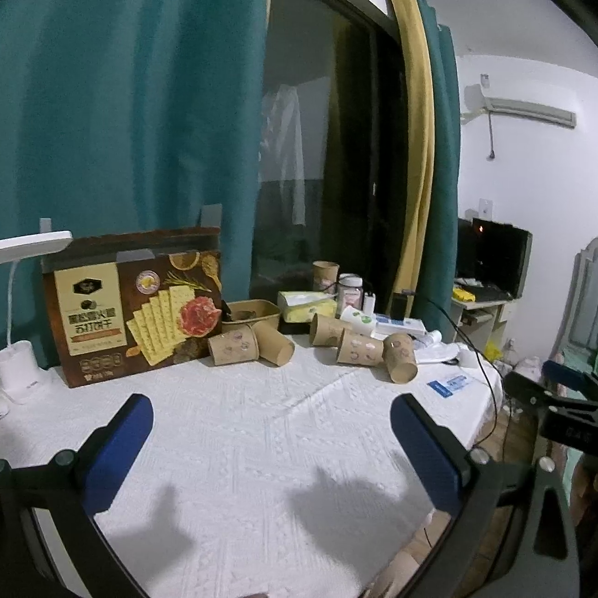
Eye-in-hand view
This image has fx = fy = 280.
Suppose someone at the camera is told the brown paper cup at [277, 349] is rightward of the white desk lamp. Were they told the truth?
yes
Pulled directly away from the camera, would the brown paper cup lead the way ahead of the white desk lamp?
yes
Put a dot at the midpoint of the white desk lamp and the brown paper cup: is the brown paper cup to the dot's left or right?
right
